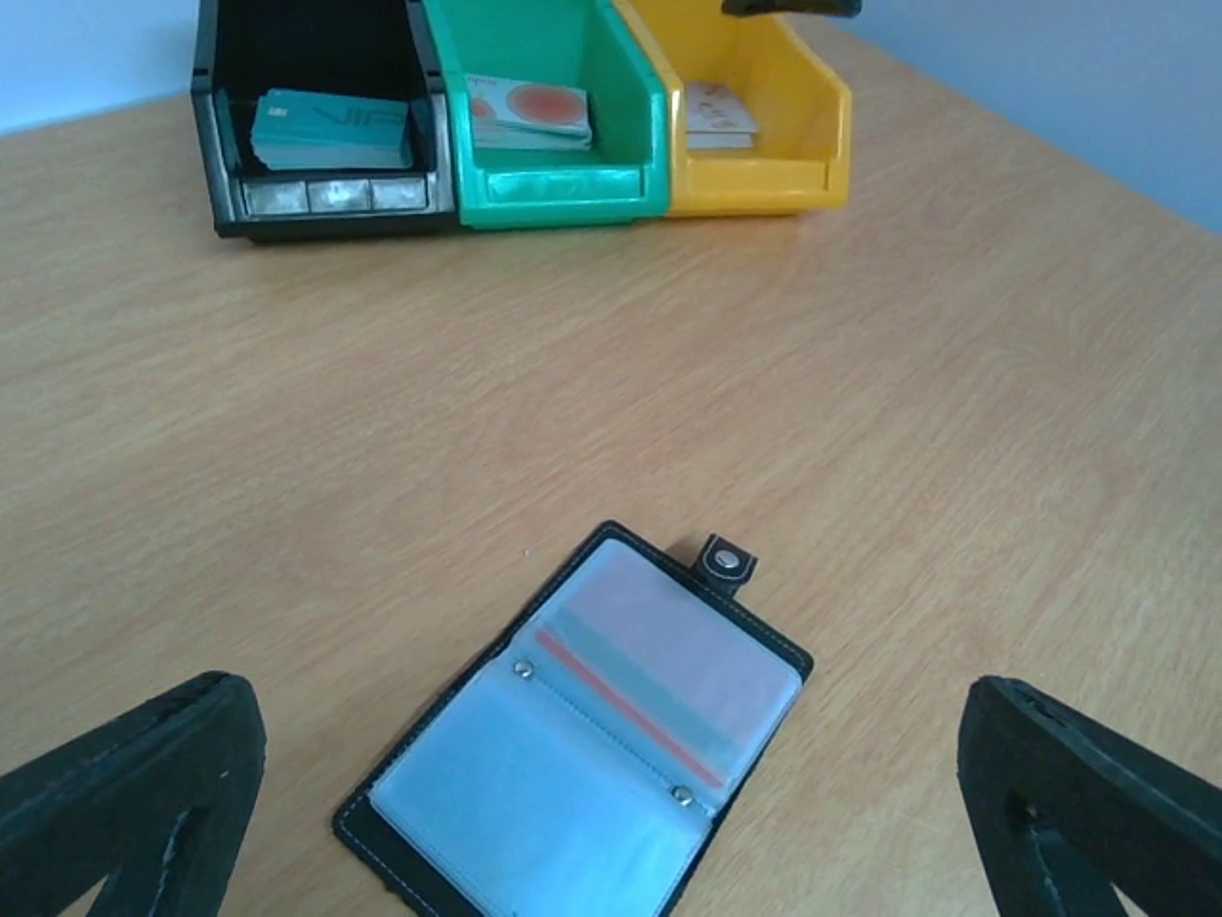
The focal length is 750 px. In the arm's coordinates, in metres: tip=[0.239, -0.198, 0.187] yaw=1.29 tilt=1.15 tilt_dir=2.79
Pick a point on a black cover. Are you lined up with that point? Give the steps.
Black cover: at (367, 835)
Where the gripper would land if lowered straight down: below the image
Gap right in the image ~ -0.052 m
Gap up in the image ~ 0.020 m
Image right, in the arm's axes = (cos(yaw), sin(yaw)) = (cos(1.29), sin(1.29)) = (0.277, 0.961)
Image up, in the arm's axes = (-sin(yaw), cos(yaw)) = (-0.961, 0.277)
Move = gap right * image right + gap up * image up = -0.052 * (0.277, 0.961) + 0.020 * (-0.961, 0.277) = (-0.034, -0.044) m
Goal = tip + move = (0.239, -0.198) + (-0.034, -0.044) = (0.205, -0.242) m
Length of the move = sqrt((-0.034)**2 + (-0.044)**2) = 0.056 m
Lined up (within 0.02 m)? 0.056 >= 0.02, so no
